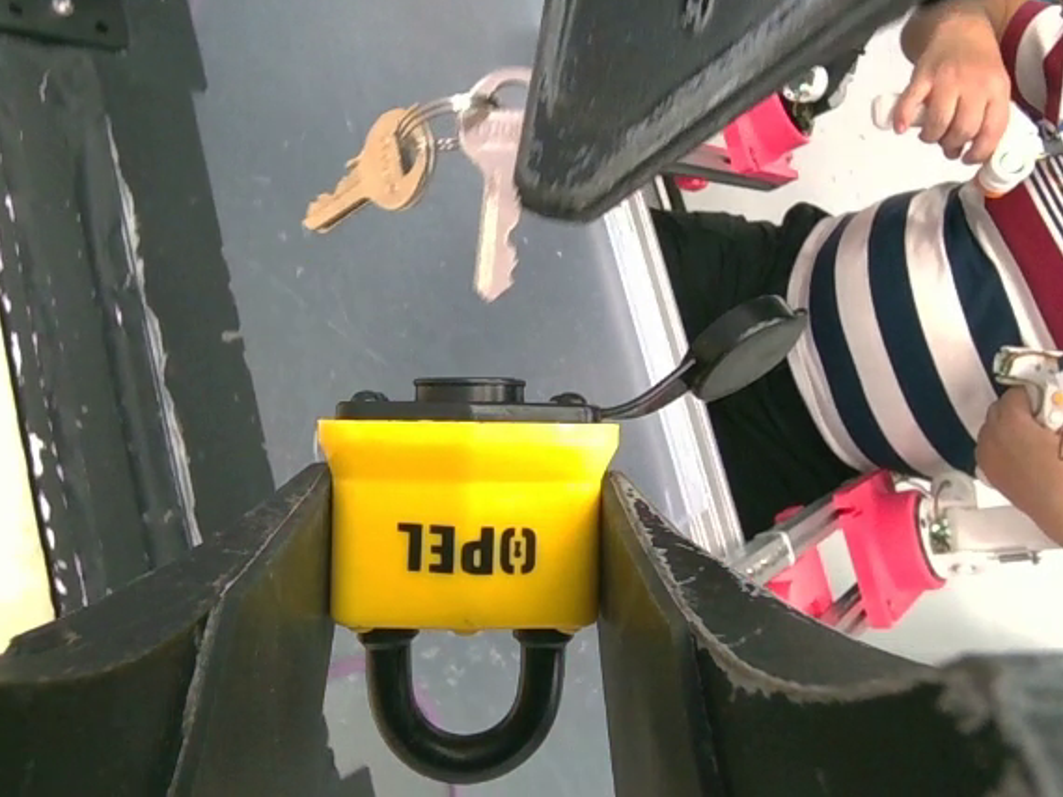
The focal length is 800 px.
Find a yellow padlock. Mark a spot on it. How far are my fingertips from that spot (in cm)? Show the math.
Where the fingertips would meet: at (469, 488), depth ≈ 14.8 cm
Yellow padlock: at (469, 469), depth ≈ 12.4 cm
Forward = object depth − fingertip depth = 12.4 − 14.8 = -2.4 cm
Right of the fingertips ≈ 0.1 cm
Down from the fingertips ≈ -0.7 cm
Straight-line distance = √(forward² + right² + down²) = √((-2.4)² + 0.1² + (-0.7)²) = 2.5 cm
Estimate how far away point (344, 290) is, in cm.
48.9
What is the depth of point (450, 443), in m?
0.124
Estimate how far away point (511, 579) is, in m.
0.123
